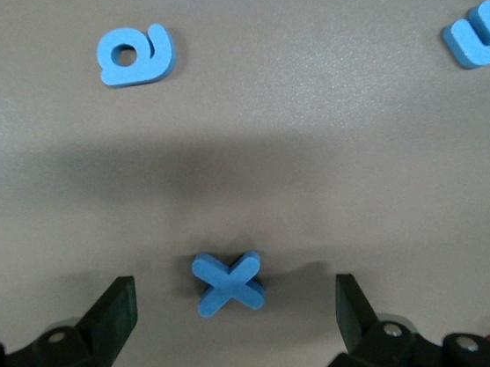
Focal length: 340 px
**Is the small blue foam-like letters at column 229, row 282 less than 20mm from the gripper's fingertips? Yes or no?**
Yes.

